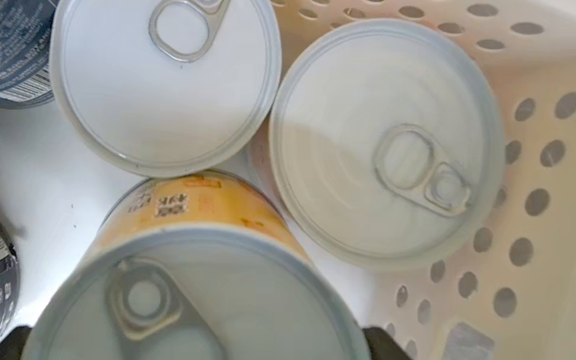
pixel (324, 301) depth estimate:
9.1cm
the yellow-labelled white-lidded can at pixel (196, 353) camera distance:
8.8cm
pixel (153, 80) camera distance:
12.1cm
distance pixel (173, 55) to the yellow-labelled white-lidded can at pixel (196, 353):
8.0cm
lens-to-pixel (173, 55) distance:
12.2cm
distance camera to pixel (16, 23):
9.3cm
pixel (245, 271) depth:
8.8cm
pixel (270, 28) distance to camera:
13.0cm
